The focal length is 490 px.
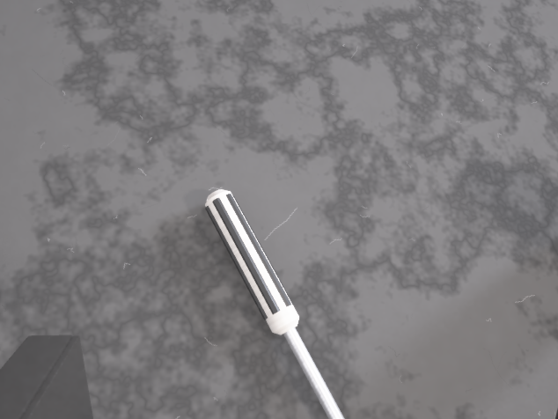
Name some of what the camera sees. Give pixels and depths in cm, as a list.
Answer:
- screwdriver [265, 287]: 23.8 cm

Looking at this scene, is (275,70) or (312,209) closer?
(312,209)

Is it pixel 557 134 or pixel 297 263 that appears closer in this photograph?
pixel 297 263

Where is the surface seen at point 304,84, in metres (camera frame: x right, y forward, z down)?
(0.016, 0.304, -0.077)

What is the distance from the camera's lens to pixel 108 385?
0.226 meters

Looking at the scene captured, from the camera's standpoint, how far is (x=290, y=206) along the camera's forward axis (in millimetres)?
273

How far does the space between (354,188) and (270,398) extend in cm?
12.3

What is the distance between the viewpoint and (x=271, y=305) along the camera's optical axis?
236 mm

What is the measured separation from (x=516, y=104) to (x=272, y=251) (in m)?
0.198

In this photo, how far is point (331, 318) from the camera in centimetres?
25.5

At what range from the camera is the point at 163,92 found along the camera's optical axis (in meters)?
0.284

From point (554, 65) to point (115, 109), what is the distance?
0.978 ft

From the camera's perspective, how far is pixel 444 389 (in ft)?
0.830

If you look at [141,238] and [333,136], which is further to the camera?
[333,136]

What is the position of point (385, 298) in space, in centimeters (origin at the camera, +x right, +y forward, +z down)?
(5.7, 26.4, 4.8)

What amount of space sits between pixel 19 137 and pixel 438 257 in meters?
0.237

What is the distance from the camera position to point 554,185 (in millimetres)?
310

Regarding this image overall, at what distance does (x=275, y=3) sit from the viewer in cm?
32.2
